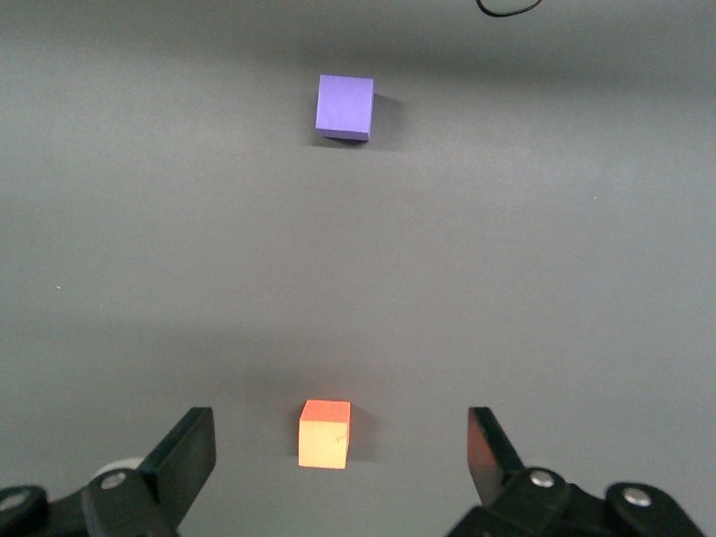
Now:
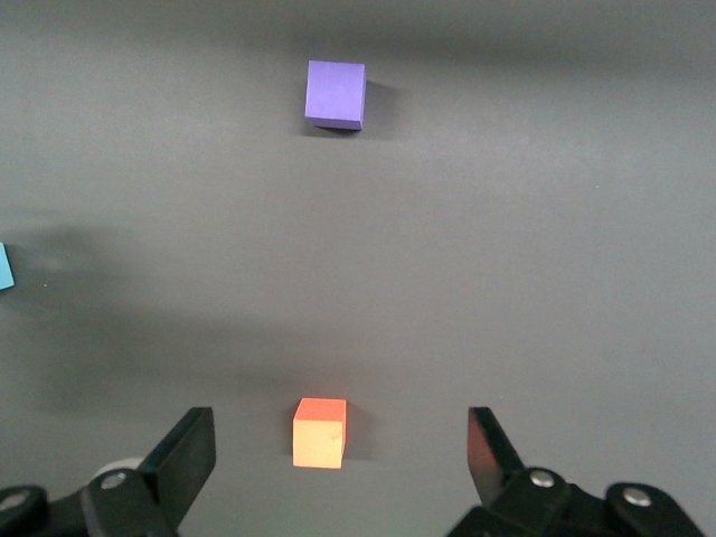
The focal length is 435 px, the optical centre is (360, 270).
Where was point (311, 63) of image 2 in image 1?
[322, 77]
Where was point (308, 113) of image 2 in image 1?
[318, 124]
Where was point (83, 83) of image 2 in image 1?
[101, 92]
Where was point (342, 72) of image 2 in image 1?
[352, 85]
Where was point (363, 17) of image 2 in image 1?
[371, 33]
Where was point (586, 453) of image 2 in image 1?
[584, 457]
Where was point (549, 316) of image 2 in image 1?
[548, 322]
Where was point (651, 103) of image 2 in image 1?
[647, 119]
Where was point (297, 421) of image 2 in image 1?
[302, 422]
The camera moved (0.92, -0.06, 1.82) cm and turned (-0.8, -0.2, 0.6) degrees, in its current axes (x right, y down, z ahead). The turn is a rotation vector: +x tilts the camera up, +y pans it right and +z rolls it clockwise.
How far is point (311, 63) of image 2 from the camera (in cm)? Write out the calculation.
In image 1: (322, 77)
Lens distortion: small
Without the rotation = (322, 77) rotated by (0.8, 0.2, -0.6) degrees = (321, 70)
Shift in x = 321 - 311 = 10 px
Pixels from centre = 321 - 360 = -39 px
Depth = (focal length * move right - pixels from centre * move ahead) / shift = (435 * 0.92 - (-39) * 1.82) / 10 = (400.2 - (-70.98)) / 10 = 471.18 / 10 = 47.1 cm
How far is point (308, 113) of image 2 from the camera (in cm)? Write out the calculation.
In image 1: (318, 124)
Lens distortion: small
Without the rotation = (318, 124) rotated by (0.8, 0.2, -0.6) degrees = (318, 118)
Shift in x = 318 - 308 = 10 px
Pixels from centre = 318 - 360 = -42 px
Depth = (focal length * move right - pixels from centre * move ahead) / shift = (435 * 0.92 - (-42) * 1.82) / 10 = (400.2 - (-76.44)) / 10 = 476.64 / 10 = 47.7 cm
